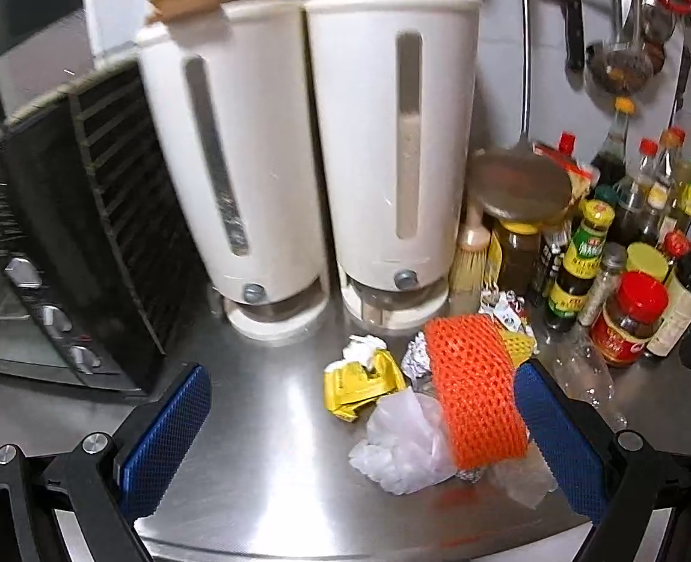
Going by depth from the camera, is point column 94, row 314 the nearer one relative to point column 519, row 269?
yes

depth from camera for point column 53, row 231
Somewhere near 262mm.

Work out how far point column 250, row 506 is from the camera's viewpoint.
I'd say 317mm.

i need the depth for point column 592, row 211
It's roughly 336mm from the lens.

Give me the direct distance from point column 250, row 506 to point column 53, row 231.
My estimate is 325mm.

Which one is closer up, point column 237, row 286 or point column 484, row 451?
Point column 484, row 451 is in front.

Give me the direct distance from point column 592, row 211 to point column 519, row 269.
About 133mm.

